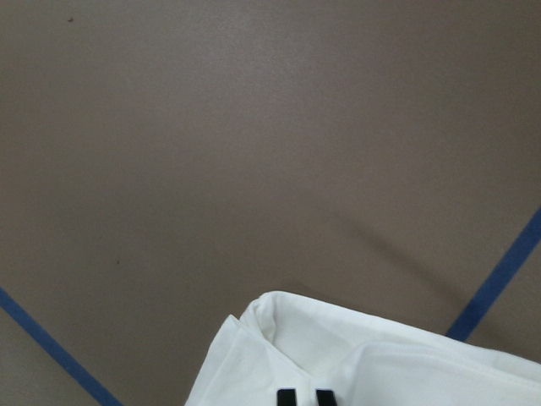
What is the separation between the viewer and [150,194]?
0.254 metres

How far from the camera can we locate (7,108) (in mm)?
285

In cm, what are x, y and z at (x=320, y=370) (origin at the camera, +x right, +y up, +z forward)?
(2.8, -9.5, 22.1)

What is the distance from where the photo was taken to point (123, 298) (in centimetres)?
25.3

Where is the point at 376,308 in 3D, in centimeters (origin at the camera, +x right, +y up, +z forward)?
(5.9, -6.0, 21.8)

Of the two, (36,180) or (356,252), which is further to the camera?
(36,180)

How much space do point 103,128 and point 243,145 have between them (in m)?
0.102

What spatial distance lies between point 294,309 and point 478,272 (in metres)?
0.102

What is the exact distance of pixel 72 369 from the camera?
256 millimetres

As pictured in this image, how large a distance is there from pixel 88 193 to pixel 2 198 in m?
0.070

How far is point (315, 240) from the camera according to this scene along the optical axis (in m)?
0.229

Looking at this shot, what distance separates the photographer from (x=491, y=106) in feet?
0.714

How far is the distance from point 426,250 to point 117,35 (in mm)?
247

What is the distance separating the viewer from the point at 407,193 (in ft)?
0.721

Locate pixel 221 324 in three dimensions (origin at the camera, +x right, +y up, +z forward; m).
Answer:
(-0.031, -0.075, 0.238)

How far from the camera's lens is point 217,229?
0.797 feet

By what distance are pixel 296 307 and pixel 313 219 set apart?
0.171 feet

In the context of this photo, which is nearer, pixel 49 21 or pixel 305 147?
pixel 305 147

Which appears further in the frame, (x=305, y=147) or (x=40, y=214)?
(x=40, y=214)

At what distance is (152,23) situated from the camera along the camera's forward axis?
26.7 centimetres

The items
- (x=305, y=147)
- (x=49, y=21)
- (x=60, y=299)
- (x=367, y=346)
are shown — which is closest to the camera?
(x=367, y=346)

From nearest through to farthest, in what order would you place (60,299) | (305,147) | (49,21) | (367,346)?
(367,346) → (305,147) → (60,299) → (49,21)

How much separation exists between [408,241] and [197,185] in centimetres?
13.1
